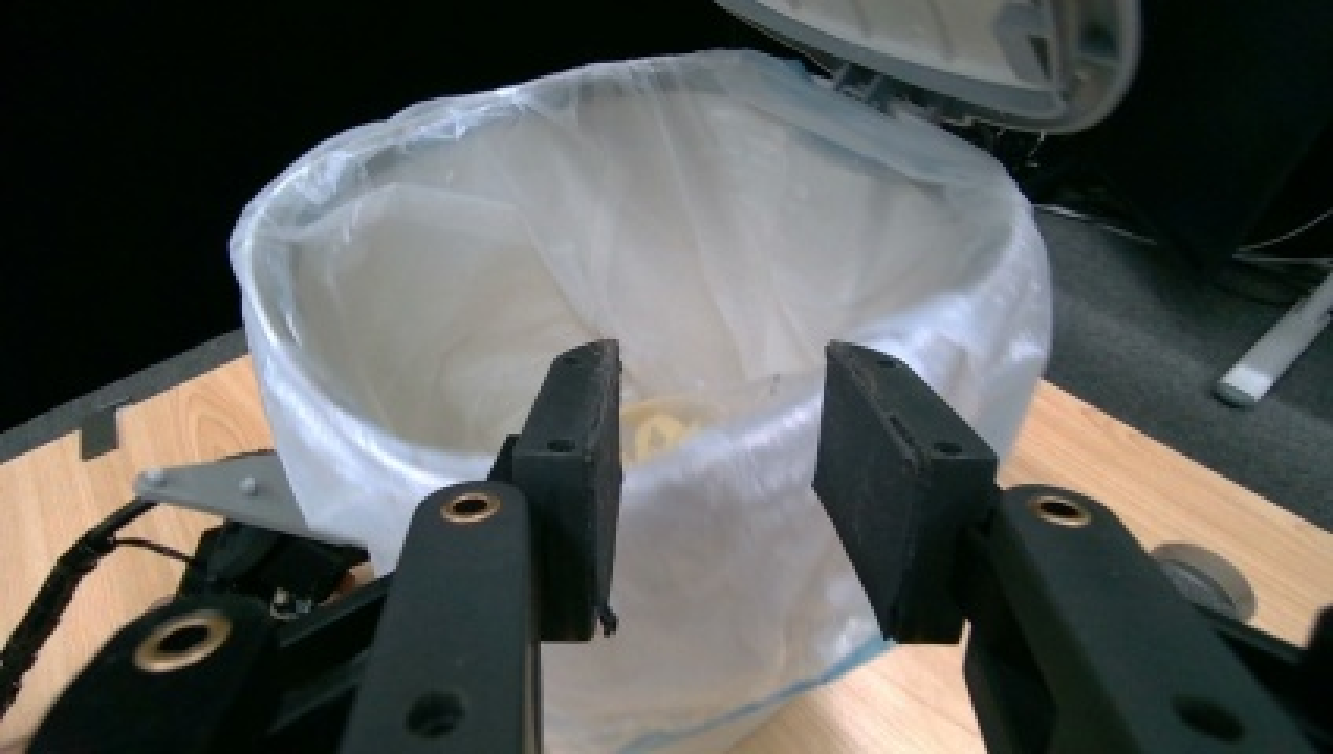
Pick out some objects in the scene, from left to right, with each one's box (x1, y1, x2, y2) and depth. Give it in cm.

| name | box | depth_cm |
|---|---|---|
| grey metal bracket | [79, 396, 129, 462] | 46.7 |
| trash can with white liner | [233, 50, 1050, 751] | 24.8 |
| white metal table leg | [1214, 273, 1333, 408] | 130.7 |

